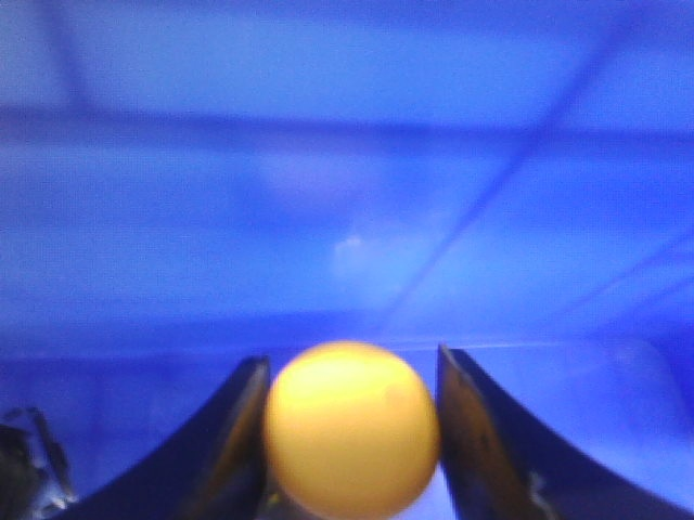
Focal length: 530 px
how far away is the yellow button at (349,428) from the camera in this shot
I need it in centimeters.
10.5

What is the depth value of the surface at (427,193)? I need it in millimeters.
105

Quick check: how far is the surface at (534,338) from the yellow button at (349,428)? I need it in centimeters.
12.4

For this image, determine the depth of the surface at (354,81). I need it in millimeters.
76

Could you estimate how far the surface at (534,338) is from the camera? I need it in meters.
0.207

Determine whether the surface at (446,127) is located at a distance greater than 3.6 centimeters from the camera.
yes

